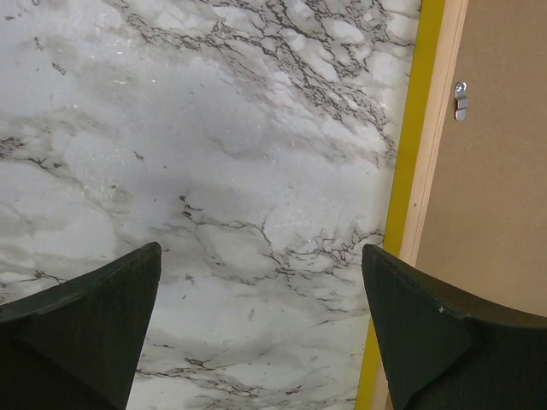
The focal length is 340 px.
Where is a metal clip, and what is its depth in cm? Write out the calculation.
Location: (462, 102)
Endpoints: (461, 82), (461, 120)
Size in the image = 120 - 82 = 38 px
Physical size ≈ 2.4 cm
Distance from the camera = focal length · physical size / size in the image = 340 · 2.4 / 38 = 21.5 cm
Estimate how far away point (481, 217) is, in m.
0.250
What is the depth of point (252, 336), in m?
0.243
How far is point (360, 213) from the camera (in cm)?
23.1
